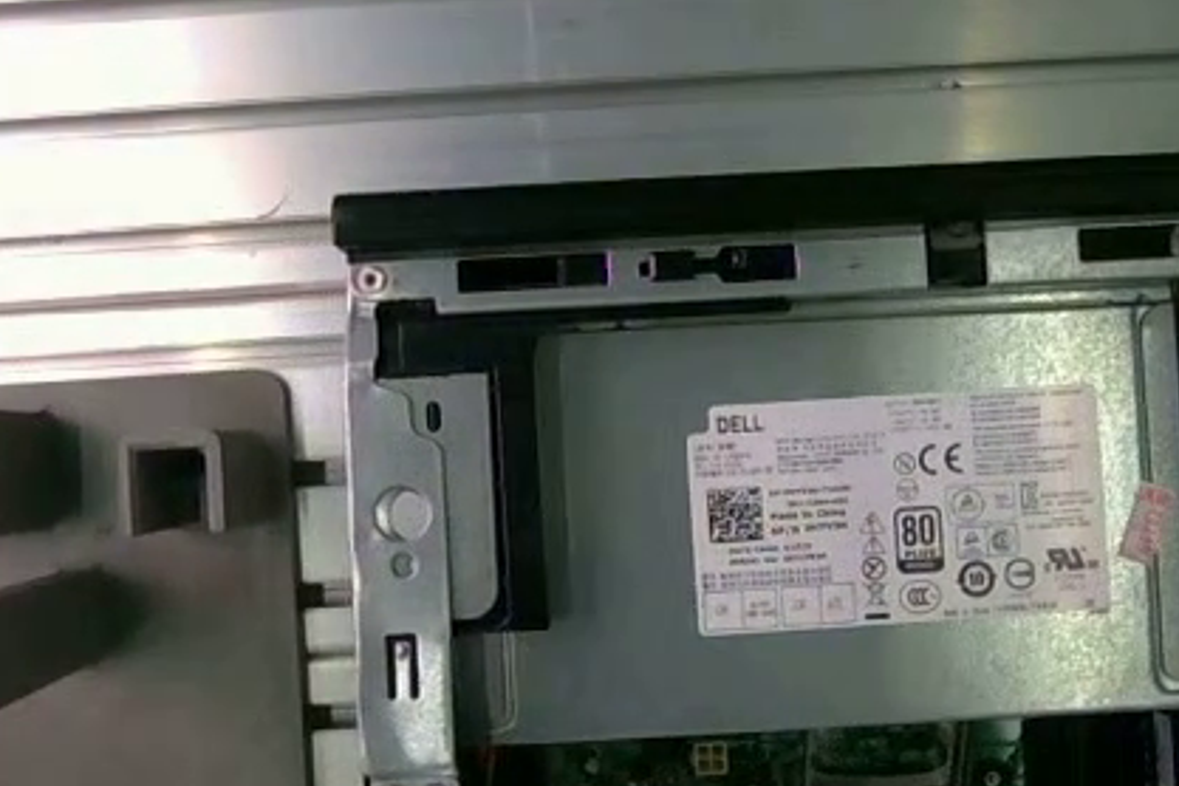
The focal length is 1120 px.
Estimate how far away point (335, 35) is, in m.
0.373
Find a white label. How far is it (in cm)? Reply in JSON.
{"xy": [869, 510], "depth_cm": 20.8}
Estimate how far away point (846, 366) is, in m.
0.209
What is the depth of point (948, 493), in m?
0.208
